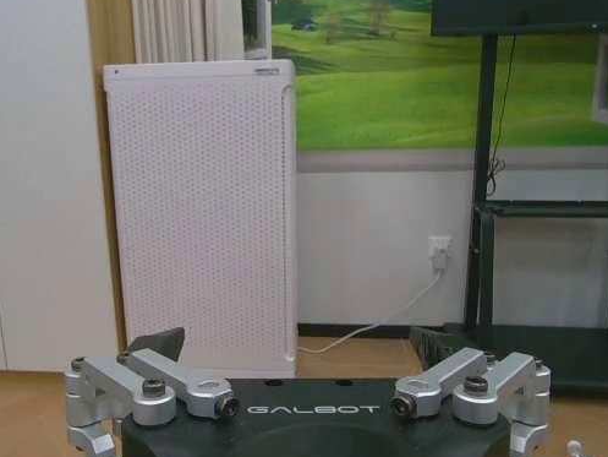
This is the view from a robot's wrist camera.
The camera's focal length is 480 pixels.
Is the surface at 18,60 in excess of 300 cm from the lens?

no

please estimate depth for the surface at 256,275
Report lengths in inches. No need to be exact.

58 in

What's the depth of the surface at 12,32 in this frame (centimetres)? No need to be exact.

132 cm

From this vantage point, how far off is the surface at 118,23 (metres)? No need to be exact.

1.51 m

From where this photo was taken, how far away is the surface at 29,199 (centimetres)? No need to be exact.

143 cm

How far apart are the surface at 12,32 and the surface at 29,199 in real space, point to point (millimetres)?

484 mm

